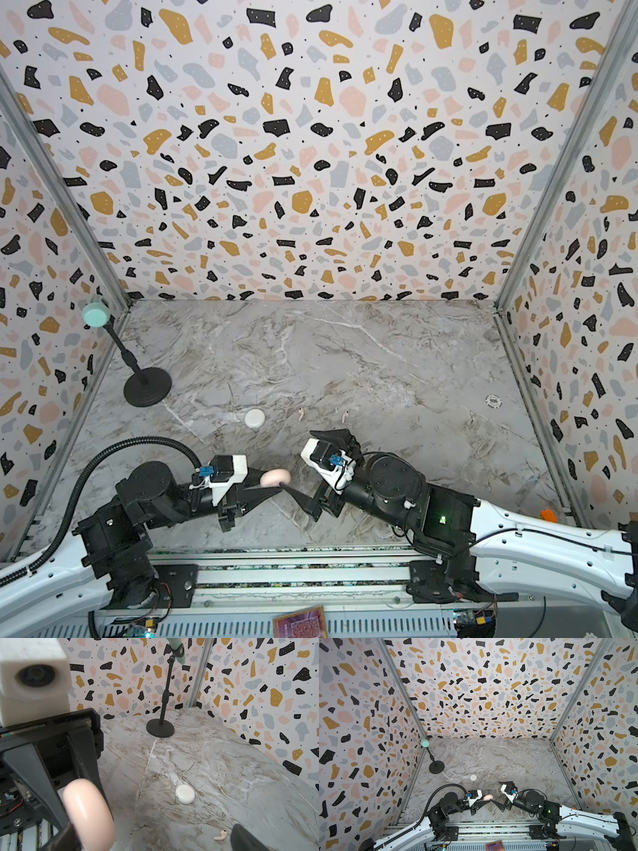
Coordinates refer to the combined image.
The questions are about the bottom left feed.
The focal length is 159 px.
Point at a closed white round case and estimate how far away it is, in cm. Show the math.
Location: (185, 794)
Opposite edges: (175, 794), (195, 794)
Size in pixels = 195 - 175 = 20 px
True size: about 5.0 cm
Distance from the camera = focal length * true size / size in pixels = 159 * 5.0 / 20 = 39.8 cm
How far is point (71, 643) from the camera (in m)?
0.53
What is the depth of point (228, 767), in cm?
53.1
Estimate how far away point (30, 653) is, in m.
0.08
